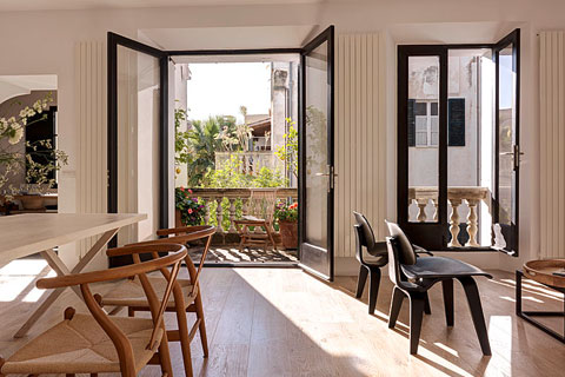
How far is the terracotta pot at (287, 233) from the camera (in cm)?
672.3
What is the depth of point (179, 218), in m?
7.066
